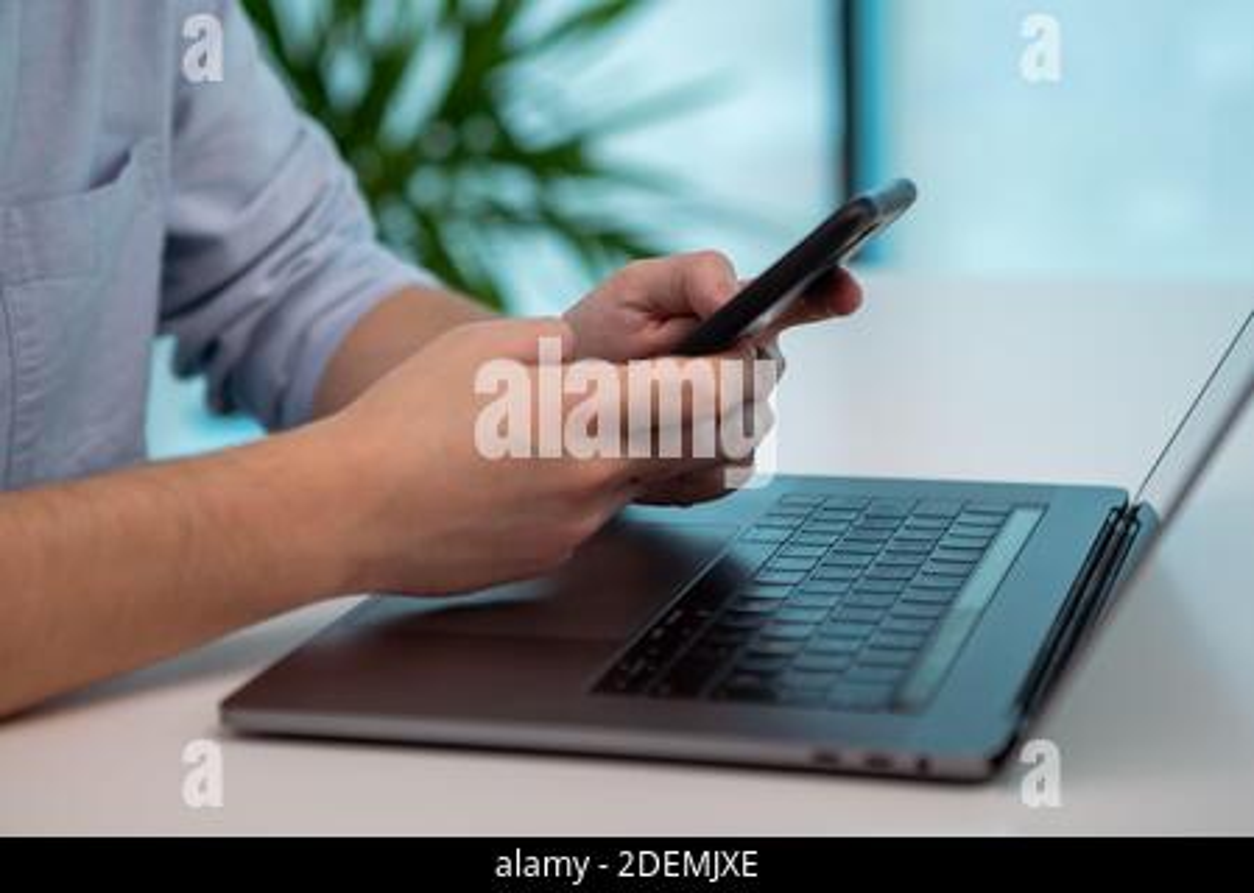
Can you tell how far the silver laptop @ (769, 626) is from the camera in cm? Just the number. Answer: 115.9
how far between the black smartphone @ (802, 269) and the spot at pixel (981, 743)
Report lengths in cm. Just the number. Answer: 22.2
Who's farther from the camera here, the black smartphone @ (802, 269) or the spot at pixel (909, 442)? Answer: spot at pixel (909, 442)
Estimate how far from the lens the laptop keyboard @ (830, 606) is. Report lengths in cm. Just the number. Answer: 118.1
From where this photo was taken, how far away is the spot at pixel (981, 743) in cm? Just the number. Answer: 104.8
Find the distance between the spot at pixel (596, 657) and the camera. Report lengths in cm. Just the number. Answer: 114.4
Length of the straight line joining the spot at pixel (562, 414) and the laptop keyboard @ (830, 606) in cm? Just the number. Answer: 12.1
How far would I have to move to get from the silver laptop @ (769, 626) to the spot at pixel (596, 657) in a straight line in cm? Just the number. Answer: 6.5
